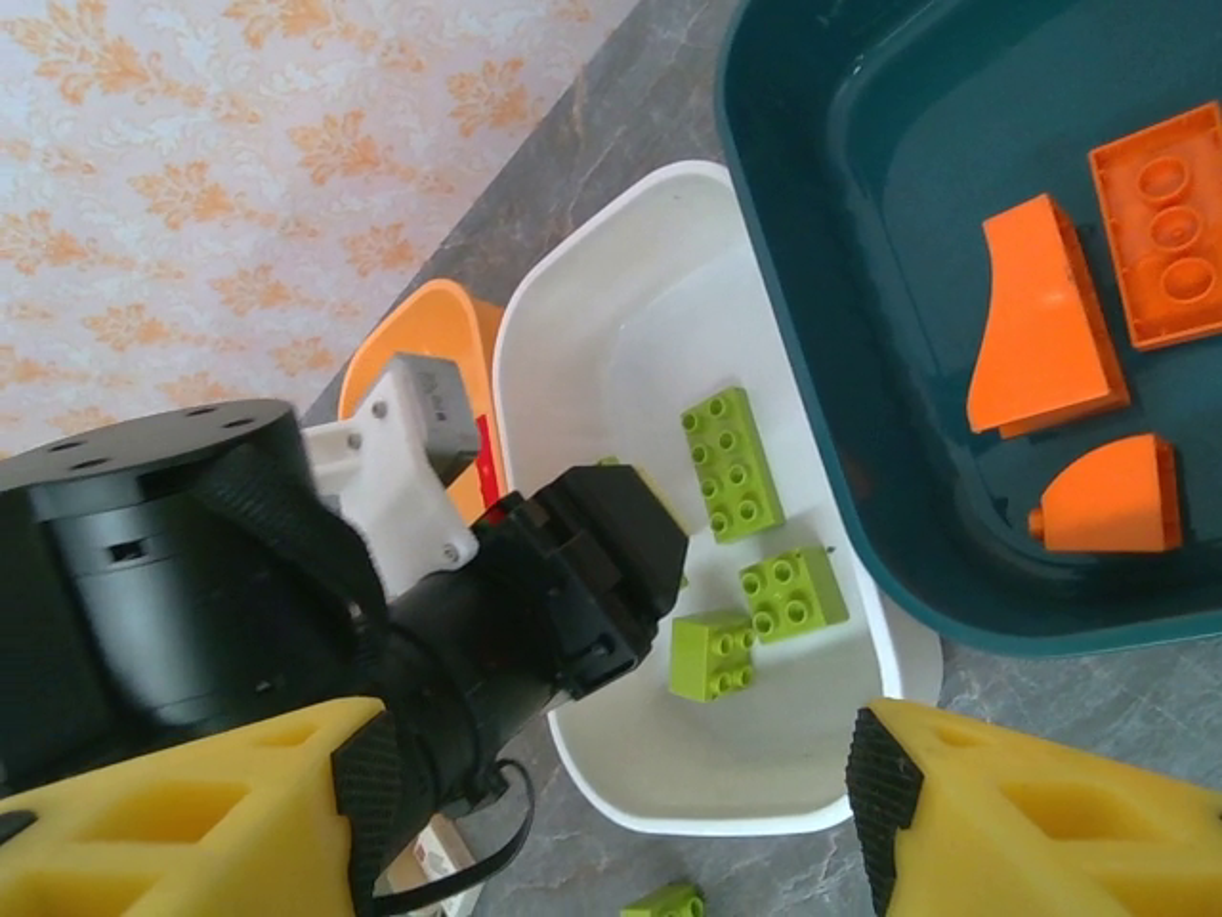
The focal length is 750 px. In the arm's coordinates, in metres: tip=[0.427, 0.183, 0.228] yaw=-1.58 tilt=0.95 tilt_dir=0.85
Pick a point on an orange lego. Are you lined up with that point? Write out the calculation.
Orange lego: pixel (1045, 319)
Spot straight below the gripper: (1030, 627)
Gap right in the picture ≈ 0.000 m
Gap up in the picture ≈ 0.088 m
Picture right, in the arm's axes = (cos(yaw), sin(yaw)) = (cos(-1.58), sin(-1.58)) = (-0.009, -1.000)
Picture up, in the arm's axes = (-sin(yaw), cos(yaw)) = (1.000, -0.009)
Move = gap right * picture right + gap up * picture up = 0.000 * (-0.009, -1.000) + 0.088 * (1.000, -0.009) = (0.088, -0.001) m
Target = tip + move = (0.427, 0.183) + (0.088, -0.001) = (0.515, 0.182) m
Distance to move = sqrt(0.088^2 + (-0.001)^2) = 0.088 m
Lined up (within 0.02 m)? 0.088 >= 0.02, so no
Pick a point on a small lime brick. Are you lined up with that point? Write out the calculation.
Small lime brick: pixel (795, 600)
Spot straight below the gripper: (1030, 627)
Gap right in the picture ≈ -0.096 m
Gap up in the picture ≈ -0.001 m
Picture right, in the arm's axes = (cos(yaw), sin(yaw)) = (cos(-1.58), sin(-1.58)) = (-0.009, -1.000)
Picture up, in the arm's axes = (-sin(yaw), cos(yaw)) = (1.000, -0.009)
Move = gap right * picture right + gap up * picture up = -0.096 * (-0.009, -1.000) + (-0.001) * (1.000, -0.009) = (0.000, 0.096) m
Target = tip + move = (0.427, 0.183) + (0.000, 0.096) = (0.427, 0.279) m
Distance to move = sqrt(0.000^2 + 0.096^2) = 0.096 m
Lined up (within 0.02 m)? 0.096 >= 0.02, so no
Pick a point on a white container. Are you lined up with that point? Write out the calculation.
White container: pixel (642, 316)
Spot straight below the gripper: (1030, 627)
Gap right in the picture ≈ -0.189 m
Gap up in the picture ≈ 0.134 m
Picture right, in the arm's axes = (cos(yaw), sin(yaw)) = (cos(-1.58), sin(-1.58)) = (-0.009, -1.000)
Picture up, in the arm's axes = (-sin(yaw), cos(yaw)) = (1.000, -0.009)
Move = gap right * picture right + gap up * picture up = -0.189 * (-0.009, -1.000) + 0.134 * (1.000, -0.009) = (0.136, 0.188) m
Target = tip + move = (0.427, 0.183) + (0.136, 0.188) = (0.563, 0.371) m
Distance to move = sqrt(0.136^2 + 0.188^2) = 0.232 m
Lined up (within 0.02 m)? 0.232 >= 0.02, so no
